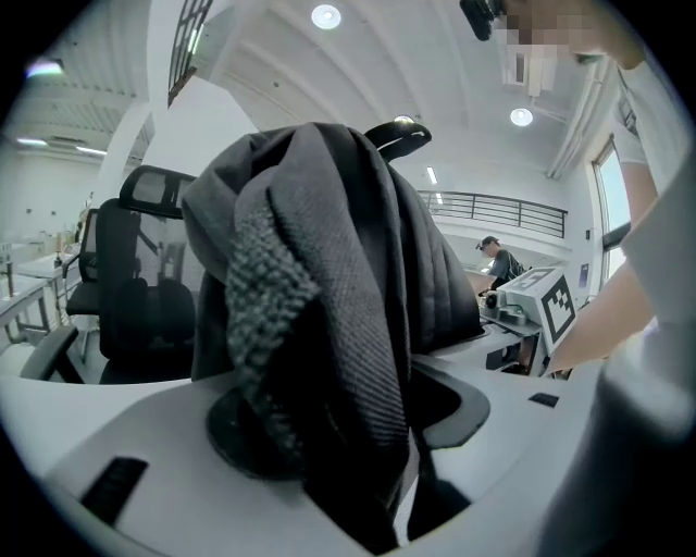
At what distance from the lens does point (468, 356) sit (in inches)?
4.35

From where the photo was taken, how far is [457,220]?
3.70 metres

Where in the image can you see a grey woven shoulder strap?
(356, 325)

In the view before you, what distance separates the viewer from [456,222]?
3.71m
